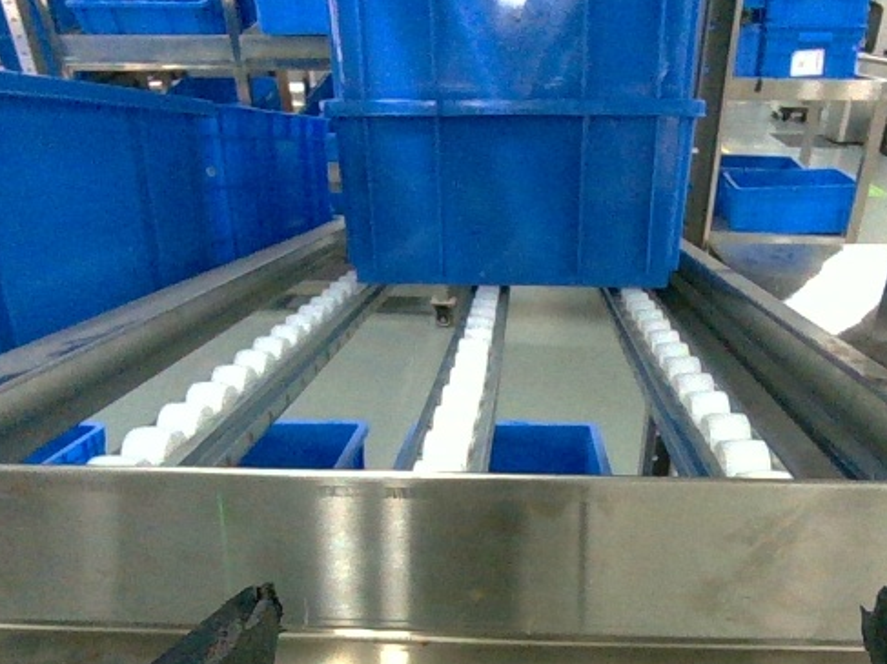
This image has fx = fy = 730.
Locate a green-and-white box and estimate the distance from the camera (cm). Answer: I don't see any green-and-white box in this image.
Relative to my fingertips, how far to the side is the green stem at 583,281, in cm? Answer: There isn't a green stem in this view.
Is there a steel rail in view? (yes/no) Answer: yes
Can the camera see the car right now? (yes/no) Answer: no
